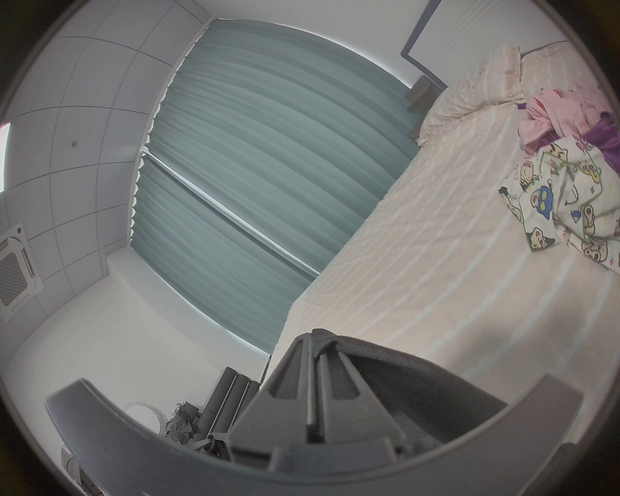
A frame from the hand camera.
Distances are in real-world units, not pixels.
point 165,251 to point 252,368 straight line - 1.93 meters
point 202,188 depth estimate - 1.41 meters
closest between point 252,368 and point 415,131 - point 415,131
straight-line distance point 202,188 to point 415,131 - 1.94 meters
